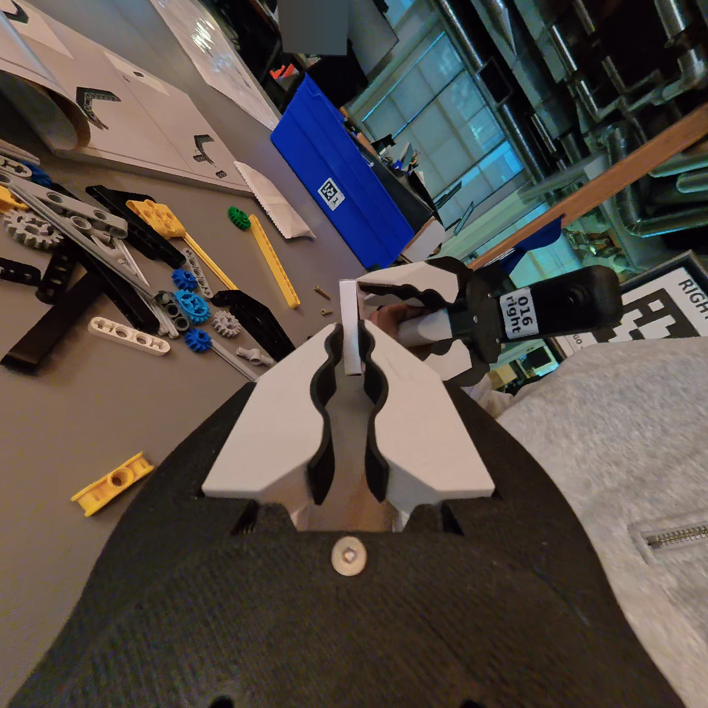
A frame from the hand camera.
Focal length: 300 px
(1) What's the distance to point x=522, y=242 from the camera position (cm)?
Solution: Maybe 247.0 cm.
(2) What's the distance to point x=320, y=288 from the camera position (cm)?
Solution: Maybe 32.8 cm.
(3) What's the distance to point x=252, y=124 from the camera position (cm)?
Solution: Maybe 45.4 cm.
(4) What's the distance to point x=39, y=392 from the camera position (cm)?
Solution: Maybe 10.4 cm.
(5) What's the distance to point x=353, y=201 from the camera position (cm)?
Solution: Maybe 48.8 cm.
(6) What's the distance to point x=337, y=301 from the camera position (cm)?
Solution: Maybe 35.6 cm.
